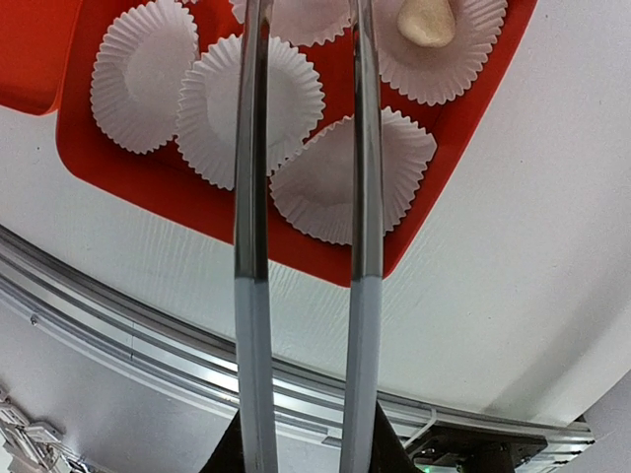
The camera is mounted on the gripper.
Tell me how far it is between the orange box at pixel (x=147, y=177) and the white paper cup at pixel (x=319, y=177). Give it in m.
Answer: Looks like 0.095 metres.
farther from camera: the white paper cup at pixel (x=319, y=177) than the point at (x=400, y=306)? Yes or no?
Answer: no
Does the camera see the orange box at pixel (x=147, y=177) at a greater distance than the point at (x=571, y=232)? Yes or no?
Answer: no
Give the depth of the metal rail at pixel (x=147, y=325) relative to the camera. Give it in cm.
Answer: Approximately 25.7 centimetres.
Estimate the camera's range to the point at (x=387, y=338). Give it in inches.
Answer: Estimated at 9.9 inches.
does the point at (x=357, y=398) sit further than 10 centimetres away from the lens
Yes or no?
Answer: no
